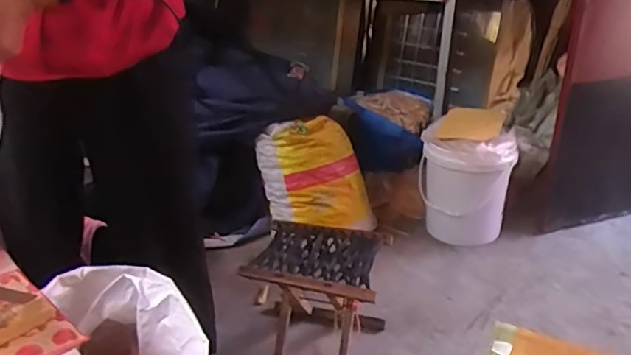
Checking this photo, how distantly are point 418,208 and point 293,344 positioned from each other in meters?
0.855

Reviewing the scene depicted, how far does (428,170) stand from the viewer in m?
1.915

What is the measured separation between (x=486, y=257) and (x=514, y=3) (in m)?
1.092

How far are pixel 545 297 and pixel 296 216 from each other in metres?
0.821

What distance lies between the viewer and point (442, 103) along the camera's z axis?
2.121 meters

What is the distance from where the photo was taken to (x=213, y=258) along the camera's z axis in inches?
83.10

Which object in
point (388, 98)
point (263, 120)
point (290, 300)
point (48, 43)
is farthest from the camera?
point (388, 98)

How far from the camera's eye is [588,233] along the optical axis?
1.971m

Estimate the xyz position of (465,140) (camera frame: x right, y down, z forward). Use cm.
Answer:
(47.5, -11.8, 176.6)

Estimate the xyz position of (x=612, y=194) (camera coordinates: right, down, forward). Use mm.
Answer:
(1107, 62, 2081)

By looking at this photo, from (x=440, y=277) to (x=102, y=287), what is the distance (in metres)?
1.053

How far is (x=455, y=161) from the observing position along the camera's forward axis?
178.2 centimetres

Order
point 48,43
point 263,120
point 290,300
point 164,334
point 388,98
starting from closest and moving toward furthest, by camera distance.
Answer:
point 48,43 < point 164,334 < point 290,300 < point 263,120 < point 388,98

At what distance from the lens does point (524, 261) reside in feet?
6.007

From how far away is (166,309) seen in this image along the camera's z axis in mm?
1033

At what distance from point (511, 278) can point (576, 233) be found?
0.401 m

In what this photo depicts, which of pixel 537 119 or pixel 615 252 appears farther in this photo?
pixel 537 119

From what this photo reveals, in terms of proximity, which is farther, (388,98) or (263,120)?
(388,98)

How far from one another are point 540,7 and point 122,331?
2278 millimetres

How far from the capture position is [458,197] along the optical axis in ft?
5.916

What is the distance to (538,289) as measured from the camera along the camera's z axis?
5.559 feet

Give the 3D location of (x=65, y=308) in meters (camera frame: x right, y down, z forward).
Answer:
(-0.473, 0.247, 1.054)

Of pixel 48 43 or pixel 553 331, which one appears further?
pixel 553 331
